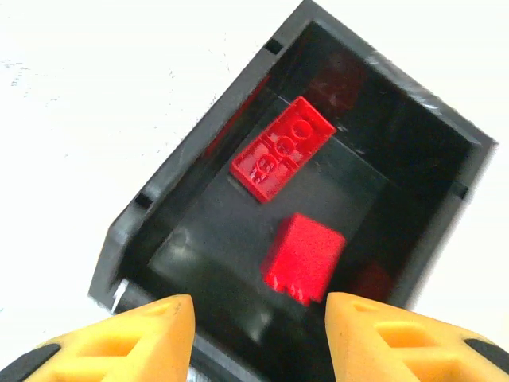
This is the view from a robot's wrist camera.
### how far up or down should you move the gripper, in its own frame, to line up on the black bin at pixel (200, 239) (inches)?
1.5 down

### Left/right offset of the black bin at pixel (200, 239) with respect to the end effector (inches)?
1.4 left

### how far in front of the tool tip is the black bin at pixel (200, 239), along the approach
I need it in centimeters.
9.5

